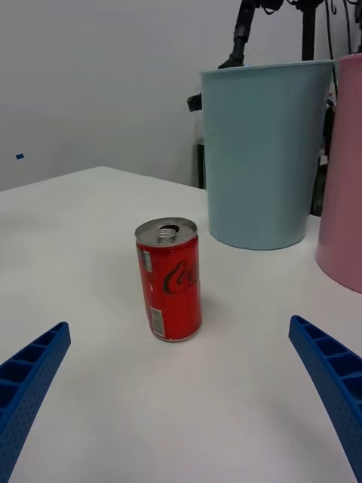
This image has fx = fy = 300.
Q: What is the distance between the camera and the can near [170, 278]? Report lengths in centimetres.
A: Maybe 23.7cm.
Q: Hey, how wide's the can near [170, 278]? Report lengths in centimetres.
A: Around 4.9cm across.
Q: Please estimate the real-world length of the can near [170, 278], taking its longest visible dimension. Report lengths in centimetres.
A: Estimated 11.2cm.
